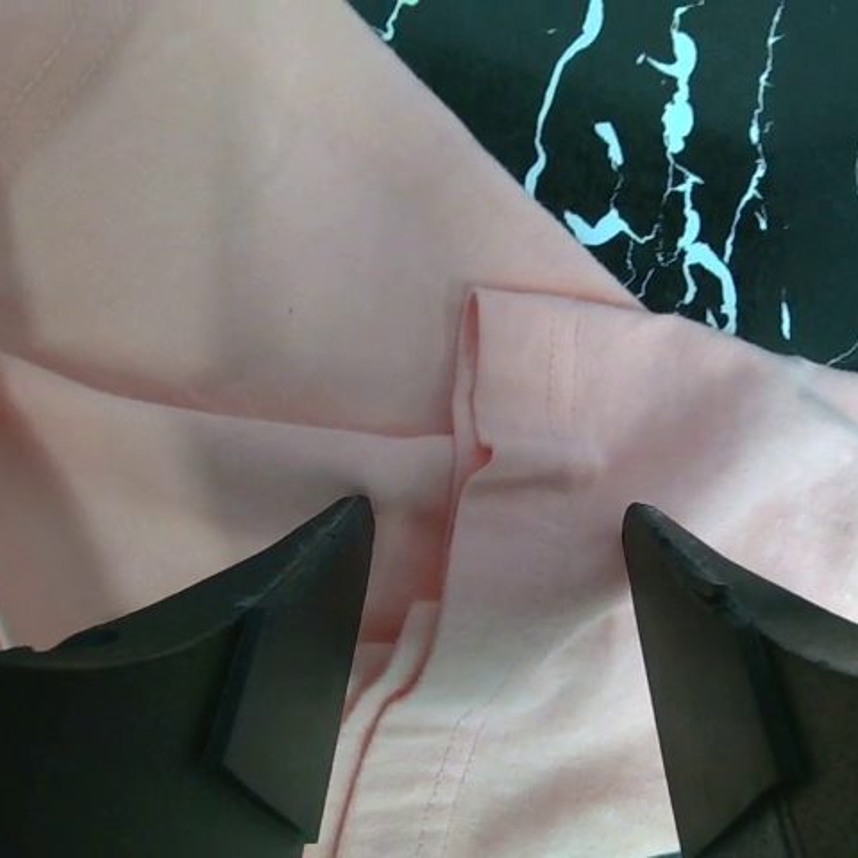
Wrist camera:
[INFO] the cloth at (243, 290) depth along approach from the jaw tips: 4 centimetres
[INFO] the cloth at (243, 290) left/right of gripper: left
